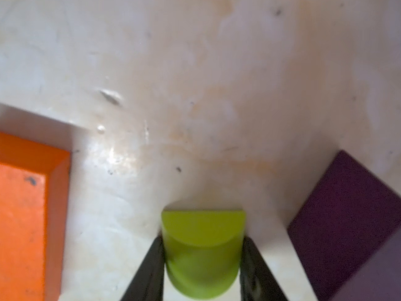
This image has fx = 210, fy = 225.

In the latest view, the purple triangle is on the right.
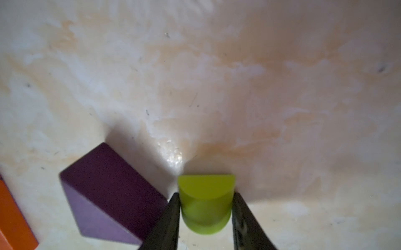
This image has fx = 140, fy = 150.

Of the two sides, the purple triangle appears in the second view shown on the left.
